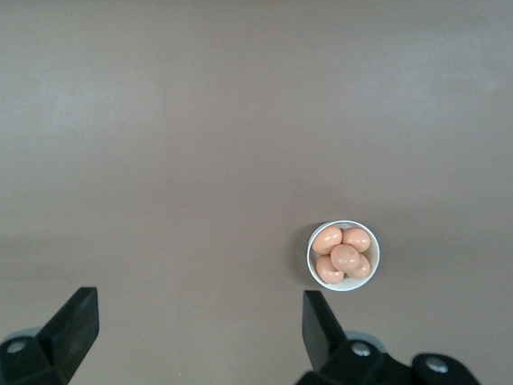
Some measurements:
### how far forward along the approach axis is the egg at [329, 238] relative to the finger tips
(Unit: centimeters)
39.3 cm

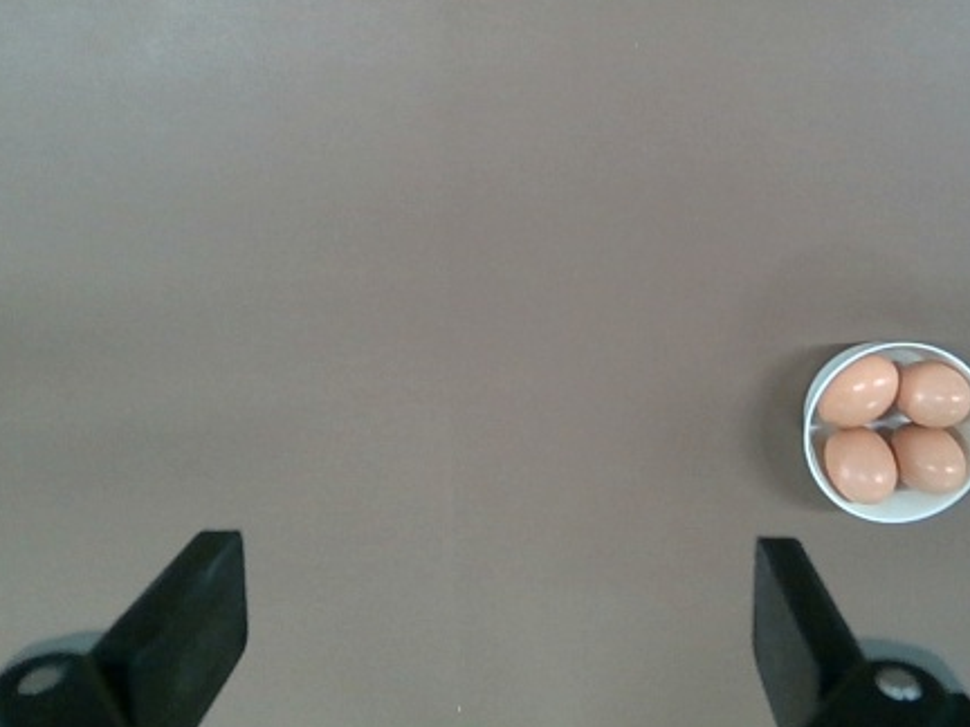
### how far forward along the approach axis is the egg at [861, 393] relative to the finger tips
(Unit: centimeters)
36.7 cm

